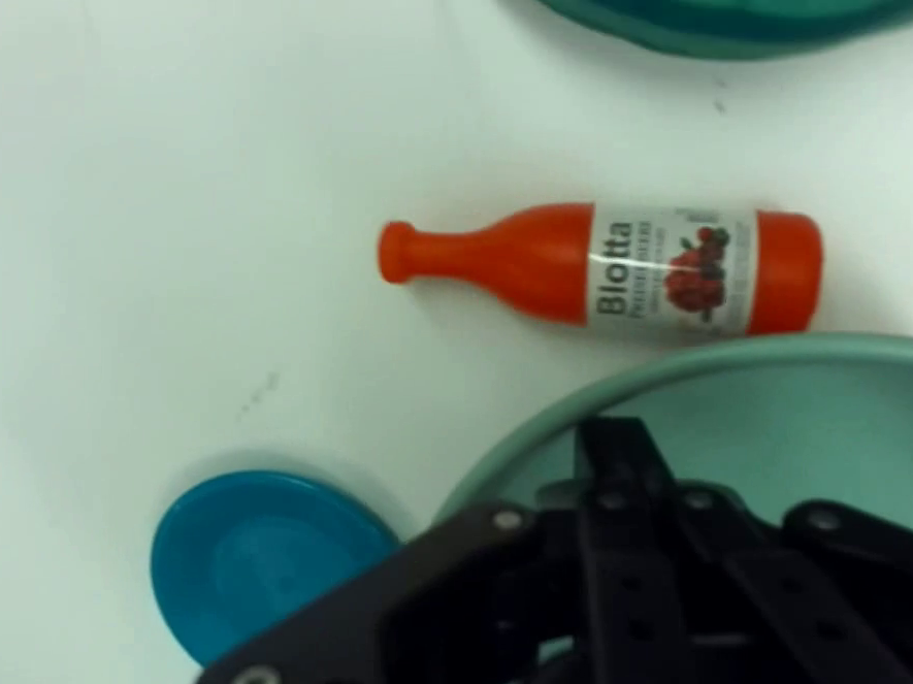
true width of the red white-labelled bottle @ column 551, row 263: 3.2cm
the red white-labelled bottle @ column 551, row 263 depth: 19.0cm
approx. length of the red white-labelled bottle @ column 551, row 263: 10.7cm
